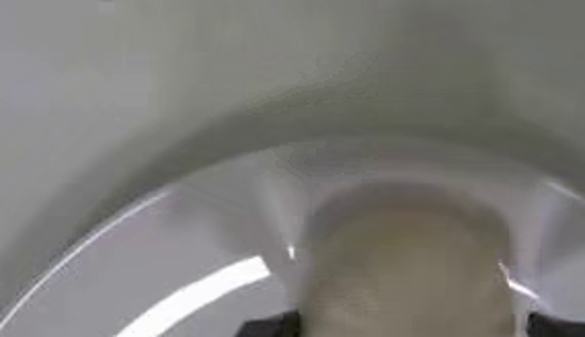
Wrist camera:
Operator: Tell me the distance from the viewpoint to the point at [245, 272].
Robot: 0.247 m
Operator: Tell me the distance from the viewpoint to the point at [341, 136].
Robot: 0.255 m
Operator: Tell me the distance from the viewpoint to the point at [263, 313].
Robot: 0.248 m
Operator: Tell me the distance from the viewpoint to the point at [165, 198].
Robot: 0.243 m
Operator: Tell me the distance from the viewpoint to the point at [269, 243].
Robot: 0.246 m
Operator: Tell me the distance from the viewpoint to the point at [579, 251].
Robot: 0.237 m
